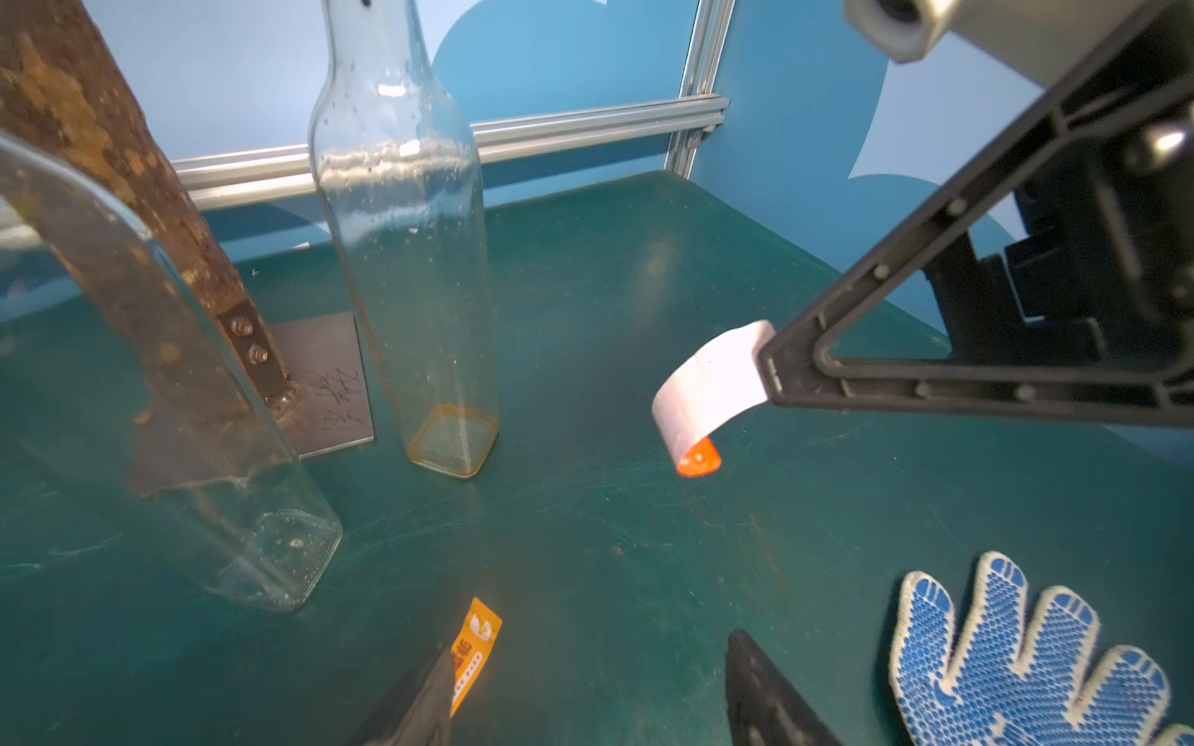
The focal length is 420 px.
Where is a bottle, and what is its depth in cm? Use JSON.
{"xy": [395, 161], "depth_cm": 15.0}
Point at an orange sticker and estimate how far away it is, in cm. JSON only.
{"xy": [482, 623], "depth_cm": 22.9}
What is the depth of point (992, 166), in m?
0.081
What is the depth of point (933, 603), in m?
0.266
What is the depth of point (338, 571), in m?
0.239
